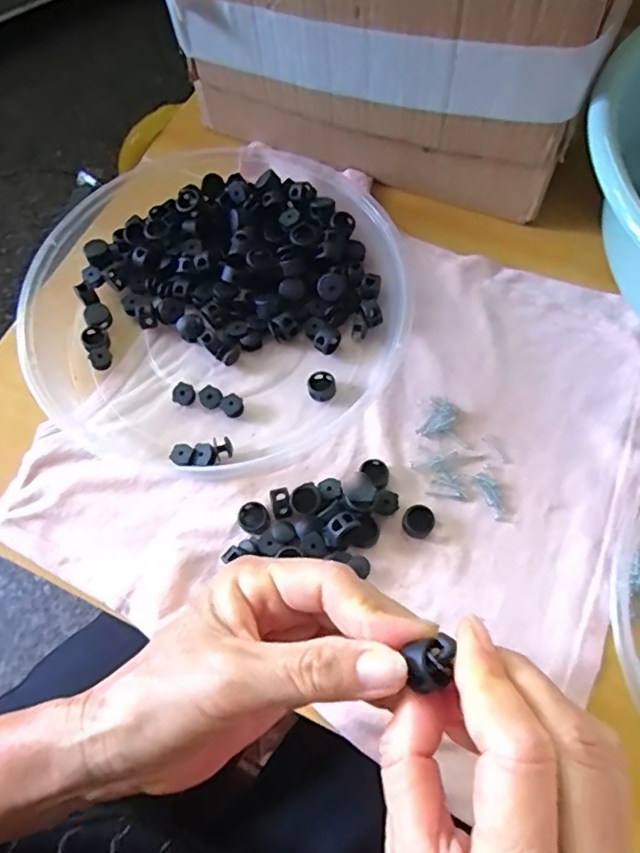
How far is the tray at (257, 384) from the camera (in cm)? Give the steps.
Edges: (16, 311), (406, 311)
Real size ≈ 25.1 cm
Size in pixels = 406 - 16 = 390 px
Focal length ≈ 580 px
Depth = focal length * real size / size in pixels = 580 * 25.1 / 390 = 37.3 cm
